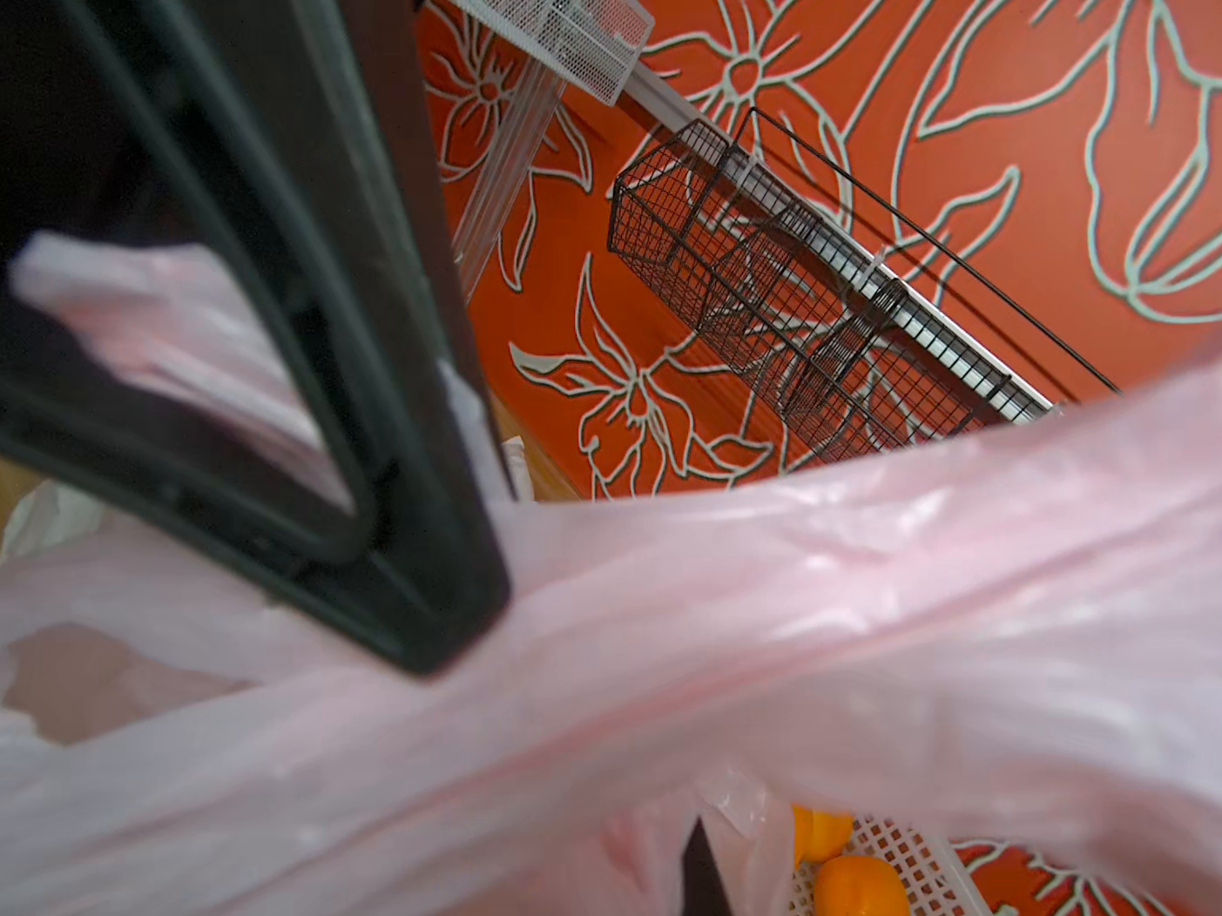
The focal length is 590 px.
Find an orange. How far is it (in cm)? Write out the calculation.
Location: (860, 901)
Edge pixels: (814, 905), (908, 905)
Apparent size = 908 - 814 = 94 px
True size ~ 7.2 cm
Depth = focal length * true size / apparent size = 590 * 7.2 / 94 = 45.2 cm
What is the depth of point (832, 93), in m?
0.555
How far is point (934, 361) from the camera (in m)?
0.526
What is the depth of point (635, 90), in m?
0.639
